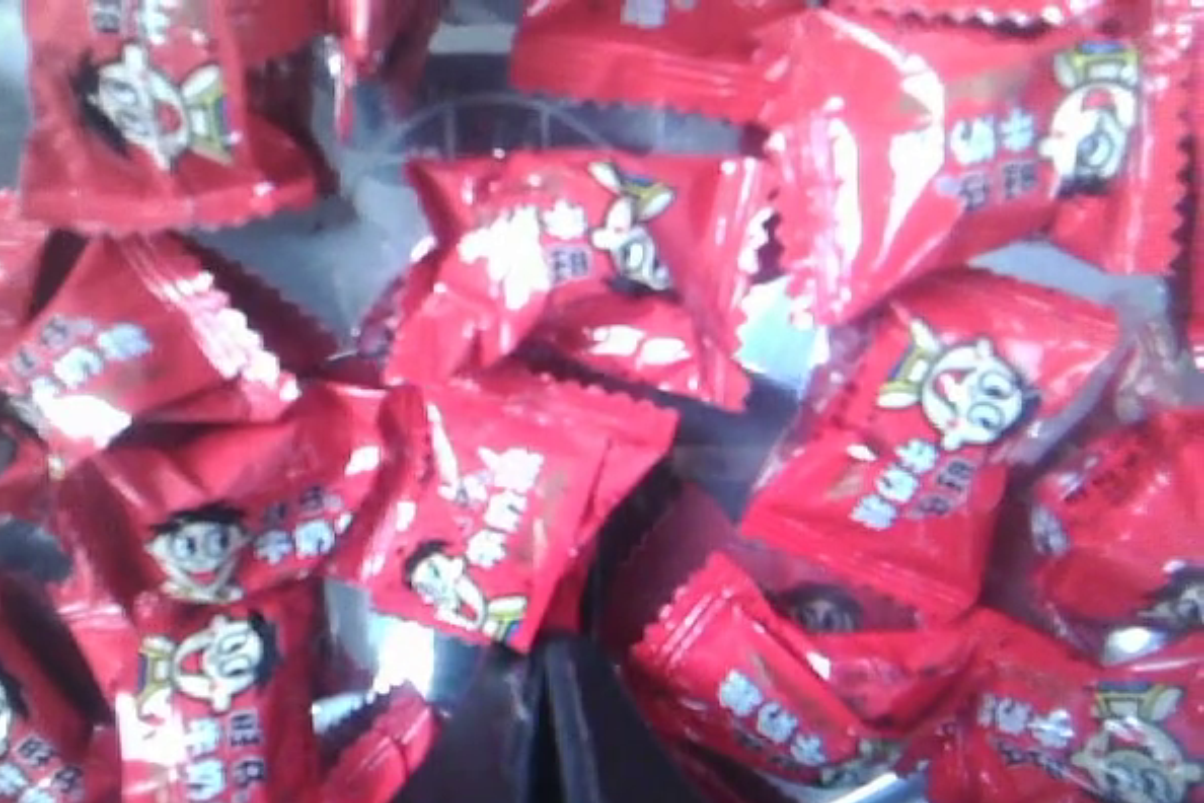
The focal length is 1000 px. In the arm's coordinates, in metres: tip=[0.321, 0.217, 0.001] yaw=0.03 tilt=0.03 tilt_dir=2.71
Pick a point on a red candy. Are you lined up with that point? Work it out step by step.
Red candy: pixel (931, 142)
Where the gripper would land: (547, 709)
Error right in the image ~ 0.036 m
Error up in the image ~ 0.067 m
Image right, in the arm's axes = (cos(yaw), sin(yaw)) = (cos(0.03), sin(0.03)) = (1.000, 0.030)
Image up, in the arm's axes = (-sin(yaw), cos(yaw)) = (-0.030, 1.000)
Move = error right * image right + error up * image up = 0.036 * (1.000, 0.030) + 0.067 * (-0.030, 1.000) = (0.034, 0.068) m
New position = tip + move = (0.321, 0.217) + (0.034, 0.068) = (0.355, 0.285) m
Length of the move = sqrt(0.034**2 + 0.068**2) = 0.076 m
Lined up (within 0.02 m)? 0.076 >= 0.02, so no
